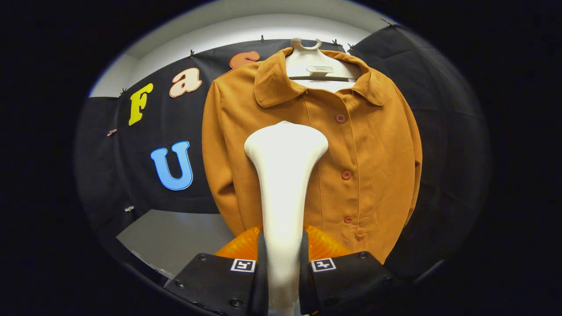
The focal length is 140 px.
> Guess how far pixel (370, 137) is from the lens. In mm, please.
The camera is 219 mm from pixel (370, 137).
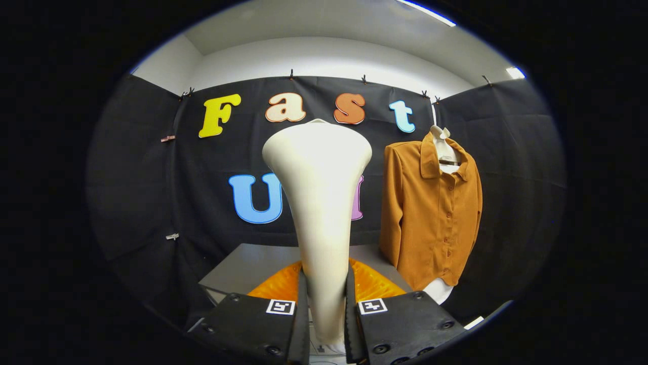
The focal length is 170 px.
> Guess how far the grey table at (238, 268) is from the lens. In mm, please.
The camera is 387 mm from the grey table at (238, 268).
